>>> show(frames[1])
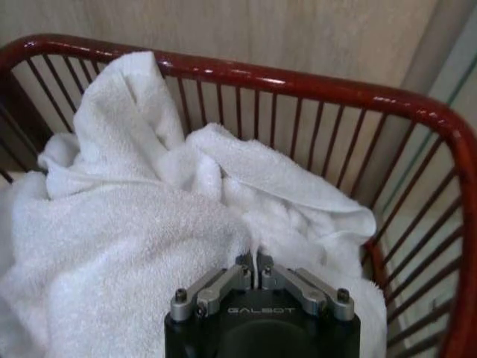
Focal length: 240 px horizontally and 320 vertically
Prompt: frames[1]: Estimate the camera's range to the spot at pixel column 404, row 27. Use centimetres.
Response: About 24.4 centimeters

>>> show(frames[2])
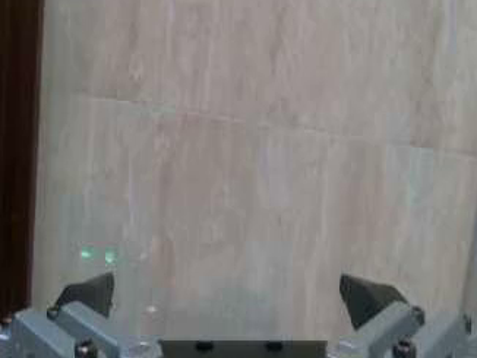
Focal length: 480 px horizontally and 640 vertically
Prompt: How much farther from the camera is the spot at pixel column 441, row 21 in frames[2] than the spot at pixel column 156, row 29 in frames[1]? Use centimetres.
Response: 24.1 centimeters

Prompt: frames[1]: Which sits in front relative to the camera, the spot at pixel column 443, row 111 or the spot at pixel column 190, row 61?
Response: The spot at pixel column 443, row 111

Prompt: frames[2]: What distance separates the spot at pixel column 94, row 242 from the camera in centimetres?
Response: About 51.1 centimeters

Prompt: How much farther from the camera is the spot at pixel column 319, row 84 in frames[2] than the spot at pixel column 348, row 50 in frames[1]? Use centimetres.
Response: 24.2 centimeters

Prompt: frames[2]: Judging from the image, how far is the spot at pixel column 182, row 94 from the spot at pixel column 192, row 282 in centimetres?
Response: About 15.6 centimeters

